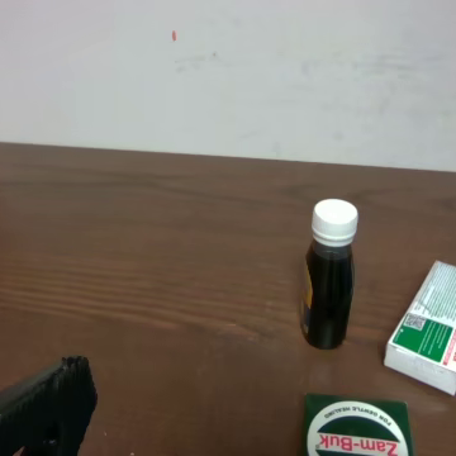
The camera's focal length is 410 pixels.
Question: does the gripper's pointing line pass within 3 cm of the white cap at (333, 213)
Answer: No.

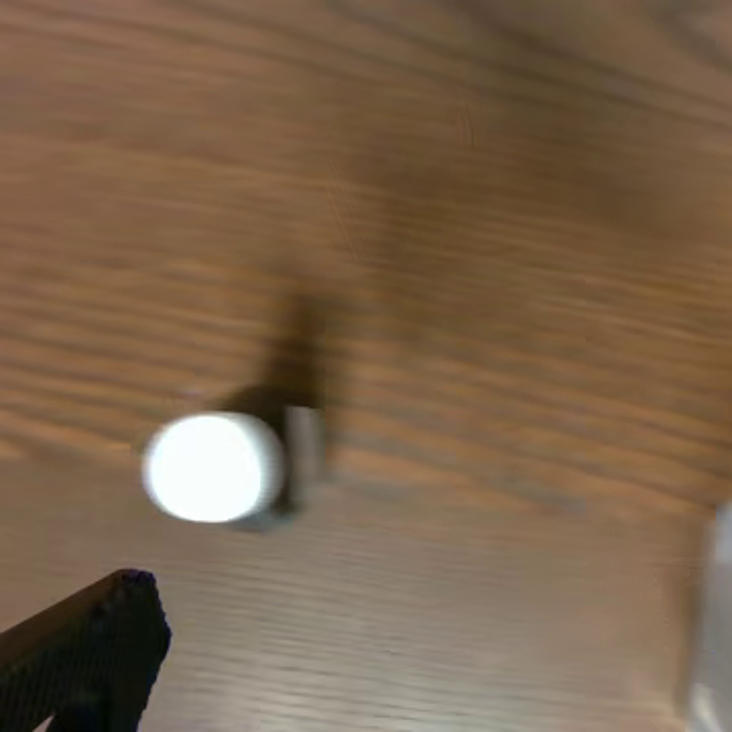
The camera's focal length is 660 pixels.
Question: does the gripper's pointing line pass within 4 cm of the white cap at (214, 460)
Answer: No.

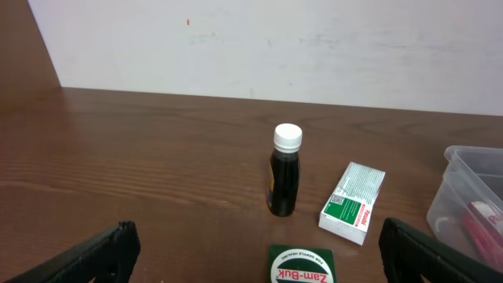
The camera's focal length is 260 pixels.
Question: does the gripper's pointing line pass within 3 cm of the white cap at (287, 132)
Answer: No.

